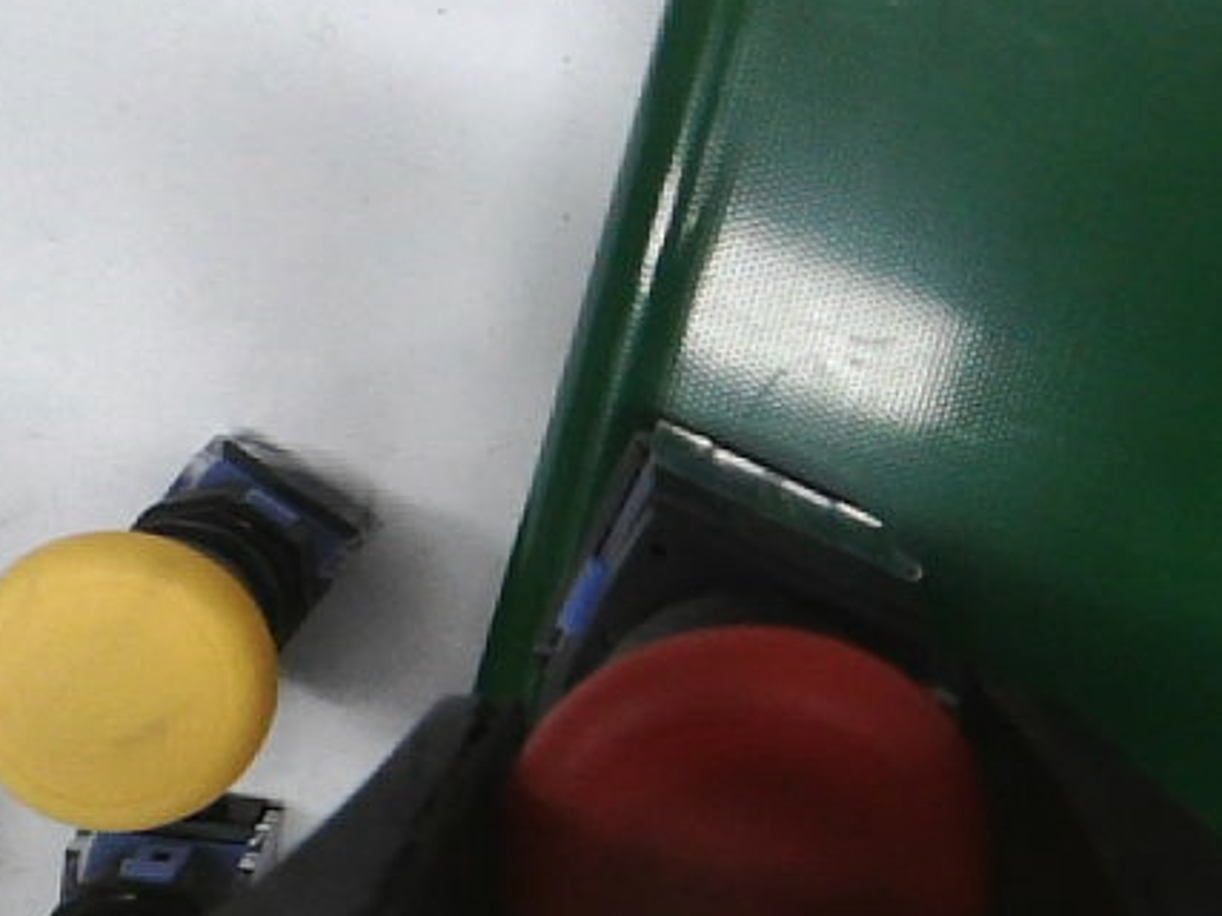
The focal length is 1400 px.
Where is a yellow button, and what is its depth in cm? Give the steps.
Location: (115, 688)
Endpoints: (117, 533), (117, 828)
Span in the image = 828 − 533 = 295 px
Physical span ≈ 3.7 cm
Distance from the camera = focal length × physical span / span in the image = 1400 × 3.7 / 295 = 17.6 cm
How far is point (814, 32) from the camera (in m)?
0.17
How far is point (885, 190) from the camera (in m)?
0.18
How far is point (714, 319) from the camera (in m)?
0.18
